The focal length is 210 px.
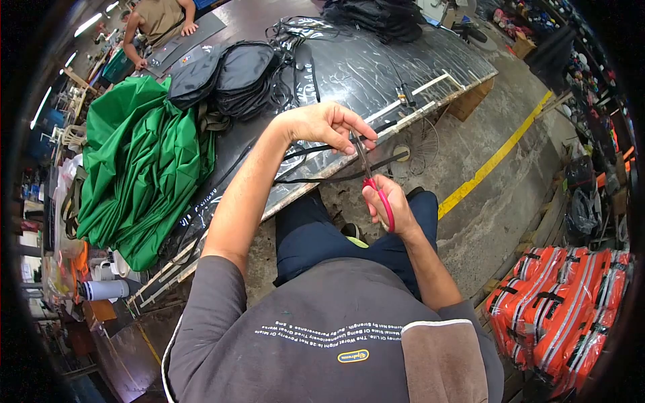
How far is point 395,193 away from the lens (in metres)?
0.366

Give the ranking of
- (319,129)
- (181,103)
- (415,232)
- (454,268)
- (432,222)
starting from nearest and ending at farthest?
(319,129), (415,232), (181,103), (432,222), (454,268)

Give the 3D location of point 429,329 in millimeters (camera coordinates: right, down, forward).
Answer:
(123, 148, 196)

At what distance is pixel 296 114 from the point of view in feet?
0.993

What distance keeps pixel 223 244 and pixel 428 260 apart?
376mm

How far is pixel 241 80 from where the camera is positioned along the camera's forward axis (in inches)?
18.58

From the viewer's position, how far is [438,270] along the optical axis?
0.356 metres

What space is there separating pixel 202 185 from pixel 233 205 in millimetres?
341

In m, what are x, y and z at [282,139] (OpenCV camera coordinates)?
(-0.075, -0.112, 0.326)

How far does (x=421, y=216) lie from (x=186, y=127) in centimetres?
74.0

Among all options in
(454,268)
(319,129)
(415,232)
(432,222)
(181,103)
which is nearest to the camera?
(319,129)

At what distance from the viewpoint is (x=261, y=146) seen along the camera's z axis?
1.029ft

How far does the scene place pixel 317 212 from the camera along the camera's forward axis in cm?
61.4

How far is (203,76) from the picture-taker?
0.405 metres

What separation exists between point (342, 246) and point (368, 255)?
7.7 centimetres

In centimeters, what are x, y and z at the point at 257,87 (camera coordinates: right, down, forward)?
(-19.6, -33.7, 48.8)

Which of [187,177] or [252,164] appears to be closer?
[252,164]

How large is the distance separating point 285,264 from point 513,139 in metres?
2.170

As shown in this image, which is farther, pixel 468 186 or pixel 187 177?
pixel 468 186

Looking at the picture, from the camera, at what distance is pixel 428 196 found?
2.255ft

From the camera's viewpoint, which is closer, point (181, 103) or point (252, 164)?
point (252, 164)

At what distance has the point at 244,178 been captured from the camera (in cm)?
31.9

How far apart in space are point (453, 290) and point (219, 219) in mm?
476
